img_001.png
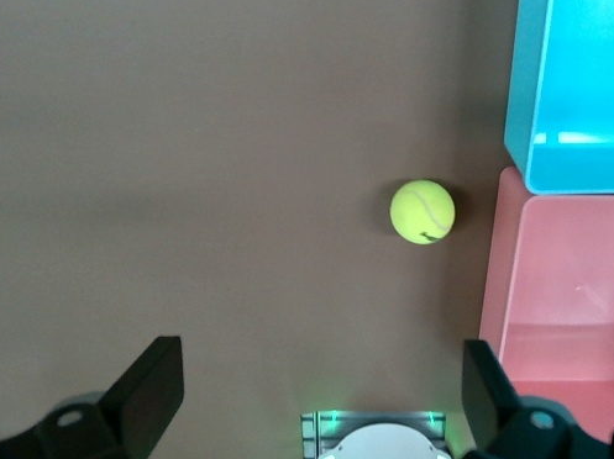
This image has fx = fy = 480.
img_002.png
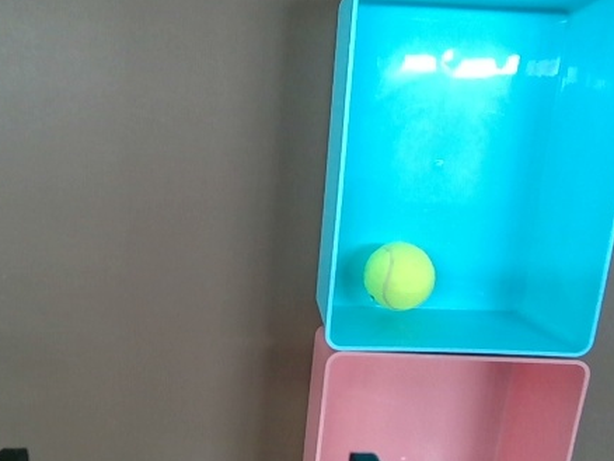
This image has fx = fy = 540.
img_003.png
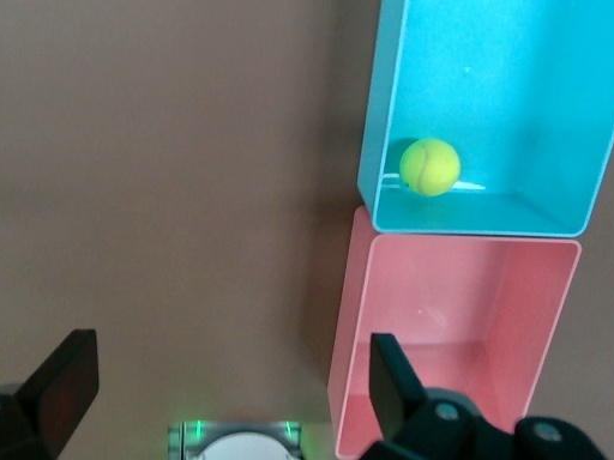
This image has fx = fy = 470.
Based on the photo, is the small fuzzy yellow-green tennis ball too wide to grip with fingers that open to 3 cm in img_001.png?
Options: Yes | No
Yes

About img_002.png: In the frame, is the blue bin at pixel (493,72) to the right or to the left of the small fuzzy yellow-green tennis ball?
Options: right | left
right

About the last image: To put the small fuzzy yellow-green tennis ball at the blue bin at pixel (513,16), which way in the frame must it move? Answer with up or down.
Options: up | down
up

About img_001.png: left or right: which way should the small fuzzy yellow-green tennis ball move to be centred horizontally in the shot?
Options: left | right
left

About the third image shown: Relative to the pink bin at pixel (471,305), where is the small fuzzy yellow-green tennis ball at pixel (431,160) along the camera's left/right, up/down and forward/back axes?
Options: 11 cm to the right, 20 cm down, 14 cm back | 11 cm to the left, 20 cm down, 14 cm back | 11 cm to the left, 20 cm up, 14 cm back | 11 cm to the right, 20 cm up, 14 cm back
11 cm to the left, 20 cm up, 14 cm back

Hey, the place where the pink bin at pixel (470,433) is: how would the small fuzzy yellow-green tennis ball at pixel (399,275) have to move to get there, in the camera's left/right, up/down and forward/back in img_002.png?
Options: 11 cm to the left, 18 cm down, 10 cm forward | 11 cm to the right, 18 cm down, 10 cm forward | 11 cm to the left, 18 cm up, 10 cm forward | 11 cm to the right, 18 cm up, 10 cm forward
11 cm to the right, 18 cm down, 10 cm forward

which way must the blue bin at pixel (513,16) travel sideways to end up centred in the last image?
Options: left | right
left

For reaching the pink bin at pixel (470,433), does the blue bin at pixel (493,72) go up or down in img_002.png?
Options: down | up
down

